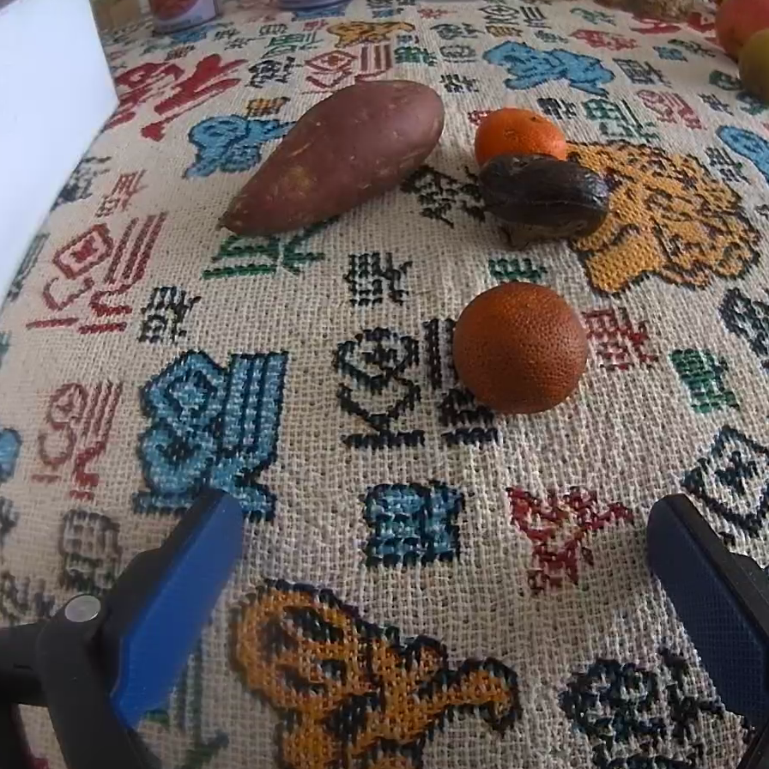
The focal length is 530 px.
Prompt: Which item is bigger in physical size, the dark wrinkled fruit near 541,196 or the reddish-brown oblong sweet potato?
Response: The reddish-brown oblong sweet potato.

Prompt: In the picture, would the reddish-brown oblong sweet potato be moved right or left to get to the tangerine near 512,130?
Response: Right.

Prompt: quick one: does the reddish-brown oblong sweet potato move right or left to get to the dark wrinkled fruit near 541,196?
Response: Right.

